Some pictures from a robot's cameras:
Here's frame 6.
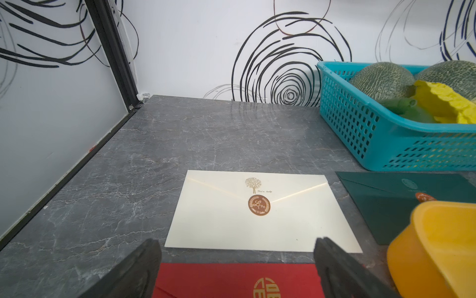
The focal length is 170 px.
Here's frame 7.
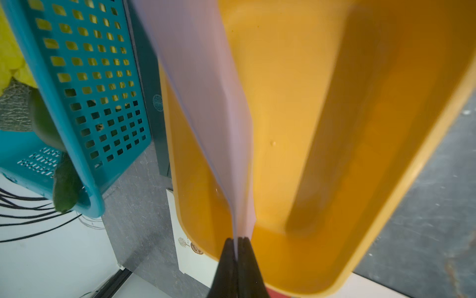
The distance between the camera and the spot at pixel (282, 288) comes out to 6.5 in.
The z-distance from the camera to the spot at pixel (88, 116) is 5.8 in.
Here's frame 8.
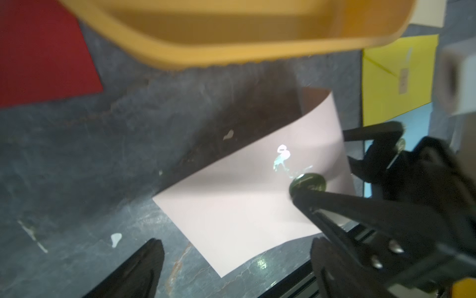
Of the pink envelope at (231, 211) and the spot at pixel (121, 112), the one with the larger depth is the pink envelope at (231, 211).
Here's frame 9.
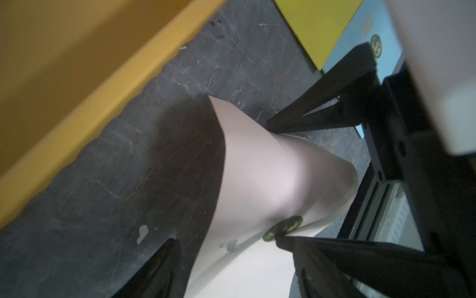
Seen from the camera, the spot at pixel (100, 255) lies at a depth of 3.8 in.
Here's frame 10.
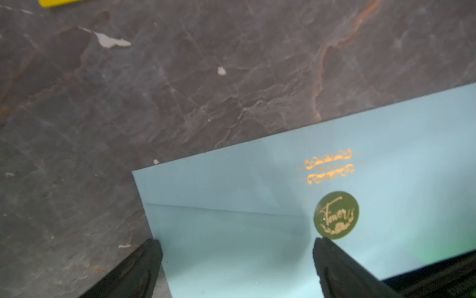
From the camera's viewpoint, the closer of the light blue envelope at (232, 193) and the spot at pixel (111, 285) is the spot at pixel (111, 285).
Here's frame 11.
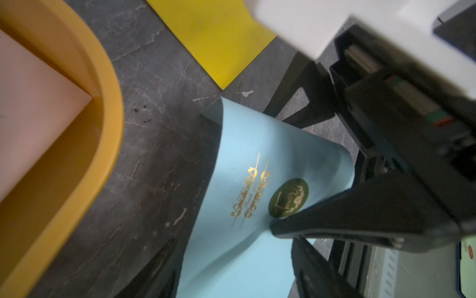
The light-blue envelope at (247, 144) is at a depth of 3.4 in.
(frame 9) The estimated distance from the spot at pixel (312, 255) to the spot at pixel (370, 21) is 11.5 in.
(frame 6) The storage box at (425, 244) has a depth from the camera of 5.3 in.
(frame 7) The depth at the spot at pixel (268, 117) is 6.6 in.
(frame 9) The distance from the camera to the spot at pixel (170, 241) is 3.5 in.
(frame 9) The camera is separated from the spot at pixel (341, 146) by 8.0 in.
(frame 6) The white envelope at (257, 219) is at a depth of 8.3 in.
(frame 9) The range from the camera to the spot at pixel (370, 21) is 8.8 in.
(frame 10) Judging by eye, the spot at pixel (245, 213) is 3.9 in from the camera.
